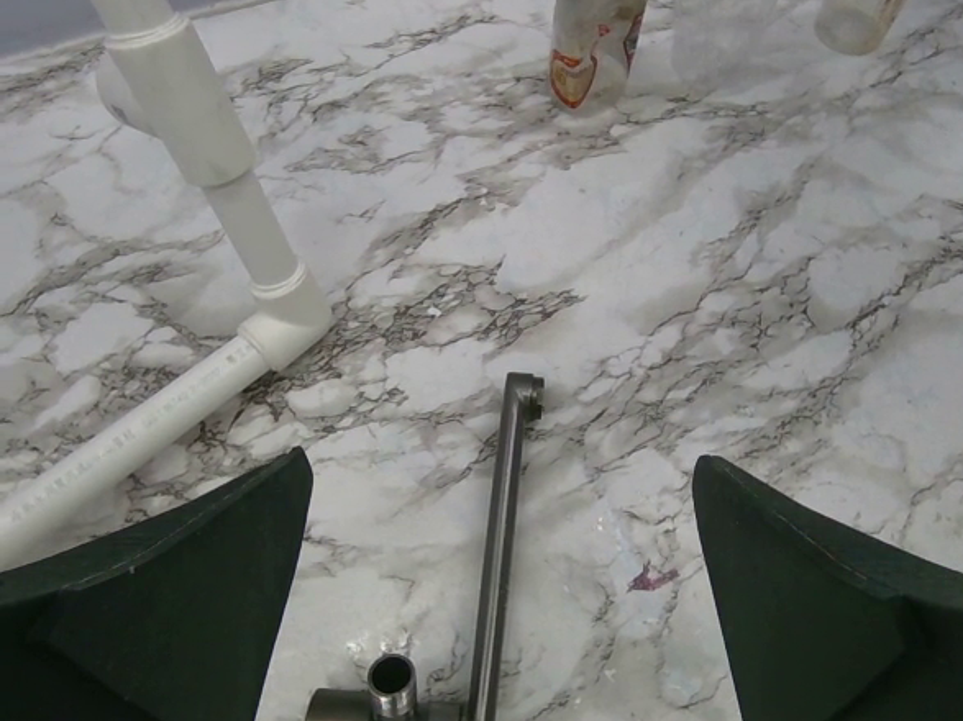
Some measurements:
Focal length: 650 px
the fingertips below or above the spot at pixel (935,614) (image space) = above
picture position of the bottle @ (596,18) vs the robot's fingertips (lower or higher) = higher
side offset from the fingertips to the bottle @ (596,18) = right: 48 millimeters
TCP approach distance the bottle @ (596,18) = 348 millimeters
